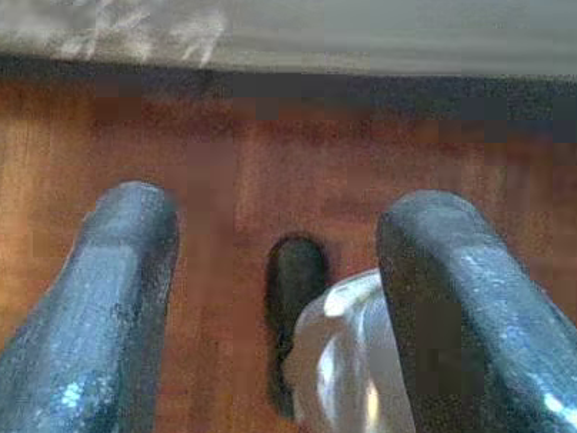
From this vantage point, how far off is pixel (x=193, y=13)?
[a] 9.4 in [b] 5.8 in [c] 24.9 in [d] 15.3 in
[d]

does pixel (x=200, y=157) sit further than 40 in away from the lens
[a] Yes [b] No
[b]

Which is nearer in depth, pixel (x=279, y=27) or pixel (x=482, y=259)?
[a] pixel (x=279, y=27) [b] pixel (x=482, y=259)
[b]

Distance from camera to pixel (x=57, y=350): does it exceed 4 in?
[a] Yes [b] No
[b]

